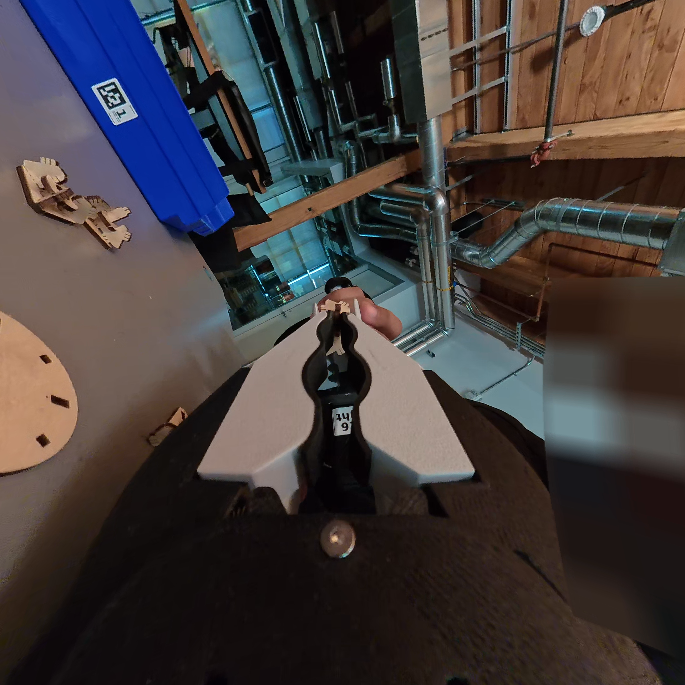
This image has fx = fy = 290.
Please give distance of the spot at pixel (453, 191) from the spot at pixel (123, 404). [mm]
3949 millimeters

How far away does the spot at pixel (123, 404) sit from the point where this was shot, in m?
0.126 meters

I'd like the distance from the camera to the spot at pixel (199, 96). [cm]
125.2 centimeters

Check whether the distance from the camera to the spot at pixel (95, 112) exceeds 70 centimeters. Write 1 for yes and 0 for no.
0

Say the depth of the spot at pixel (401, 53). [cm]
224.7 centimeters

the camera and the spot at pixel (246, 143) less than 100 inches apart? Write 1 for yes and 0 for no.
1

